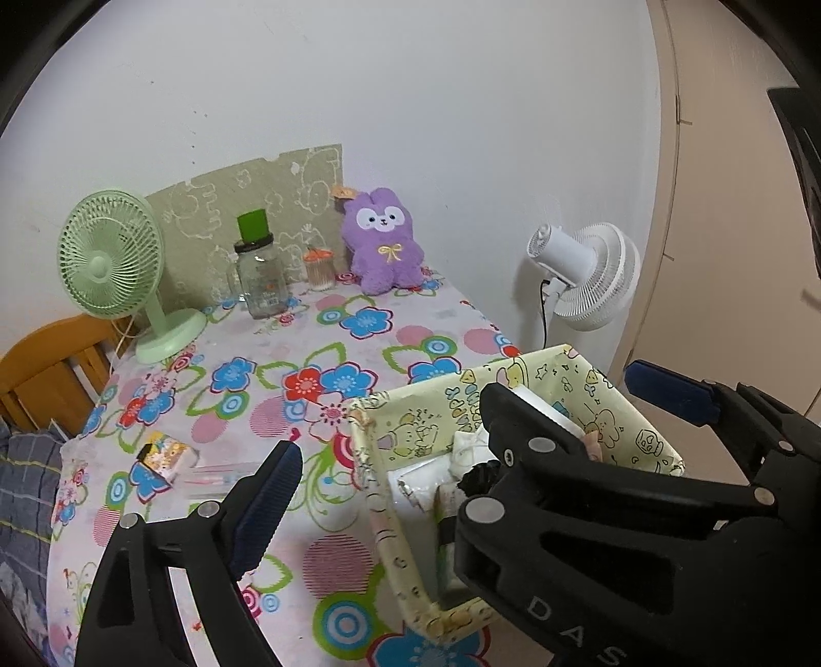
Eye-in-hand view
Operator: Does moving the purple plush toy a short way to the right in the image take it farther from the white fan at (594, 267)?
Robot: No
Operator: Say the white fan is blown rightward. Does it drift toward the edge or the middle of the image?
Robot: The edge
